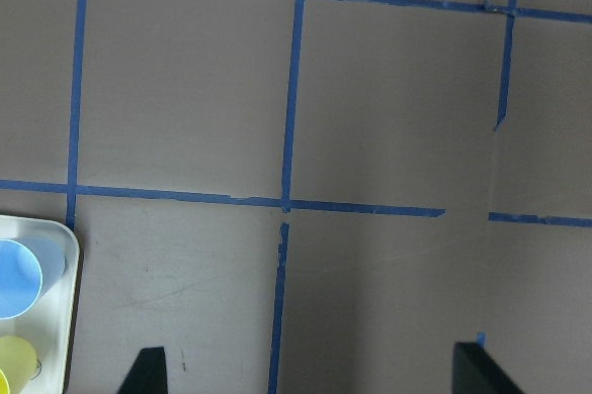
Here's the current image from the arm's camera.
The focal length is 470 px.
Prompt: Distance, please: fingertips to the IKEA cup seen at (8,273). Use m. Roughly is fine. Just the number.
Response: 0.42

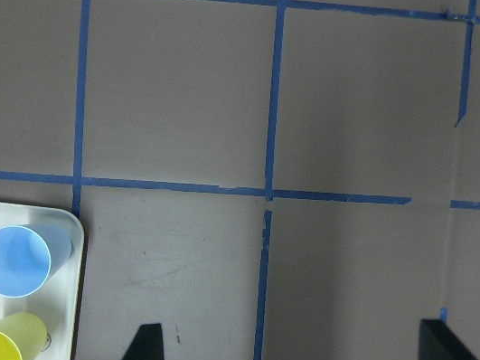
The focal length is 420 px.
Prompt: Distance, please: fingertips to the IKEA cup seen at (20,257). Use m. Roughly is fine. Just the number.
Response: 0.42

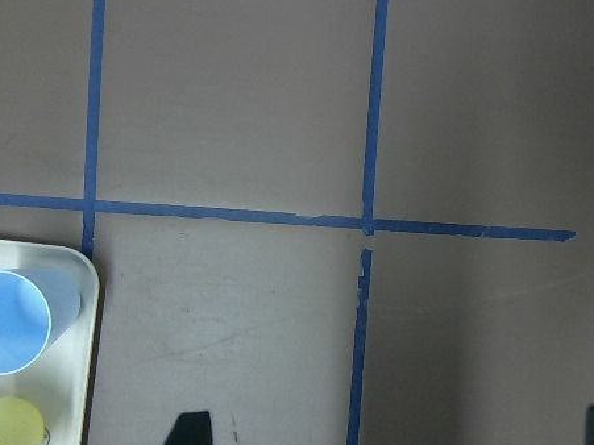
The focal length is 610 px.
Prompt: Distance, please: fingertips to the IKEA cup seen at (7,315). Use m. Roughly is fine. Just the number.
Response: 0.42

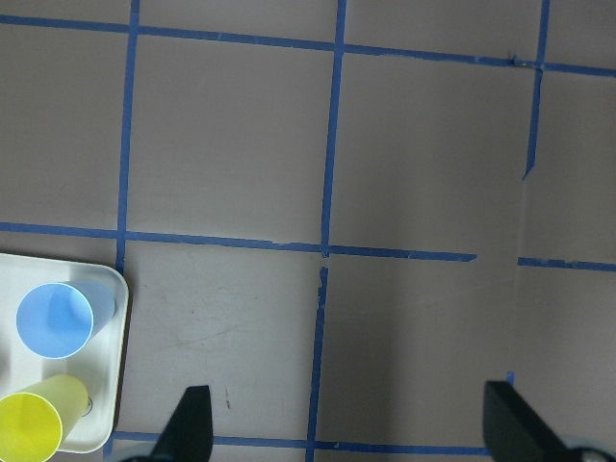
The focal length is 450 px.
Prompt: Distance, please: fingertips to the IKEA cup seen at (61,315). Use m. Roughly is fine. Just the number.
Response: 0.42

